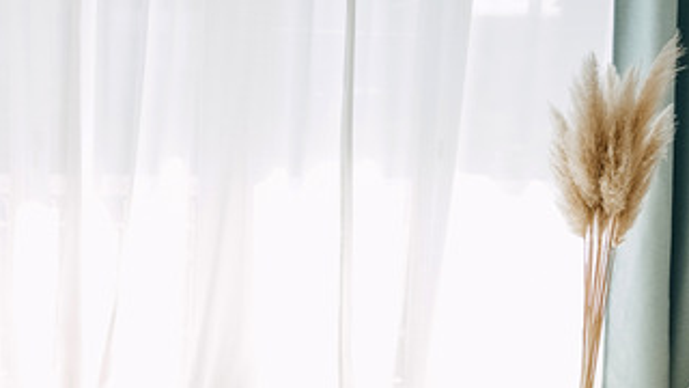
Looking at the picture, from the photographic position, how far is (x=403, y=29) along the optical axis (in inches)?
124

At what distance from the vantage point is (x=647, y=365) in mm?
3250

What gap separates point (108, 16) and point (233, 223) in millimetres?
785

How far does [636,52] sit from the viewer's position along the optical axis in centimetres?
322

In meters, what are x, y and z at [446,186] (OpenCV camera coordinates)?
(0.32, -0.02, 3.21)

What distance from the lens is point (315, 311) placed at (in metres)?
3.20

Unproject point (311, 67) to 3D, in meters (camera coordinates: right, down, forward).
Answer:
(-0.12, -0.41, 3.09)

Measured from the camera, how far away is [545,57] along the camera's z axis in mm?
3277

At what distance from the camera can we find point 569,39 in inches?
130

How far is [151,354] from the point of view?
3.10m

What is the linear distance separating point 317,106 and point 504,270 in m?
0.84

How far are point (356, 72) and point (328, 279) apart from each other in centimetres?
69

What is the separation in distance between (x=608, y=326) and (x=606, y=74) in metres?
0.84

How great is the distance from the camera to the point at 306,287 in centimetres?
319

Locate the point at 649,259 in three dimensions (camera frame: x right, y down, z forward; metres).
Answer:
(0.94, 0.21, 3.22)

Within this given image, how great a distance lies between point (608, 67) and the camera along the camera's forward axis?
2958 millimetres

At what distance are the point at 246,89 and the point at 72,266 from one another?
2.64 ft

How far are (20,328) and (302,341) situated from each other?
94 centimetres
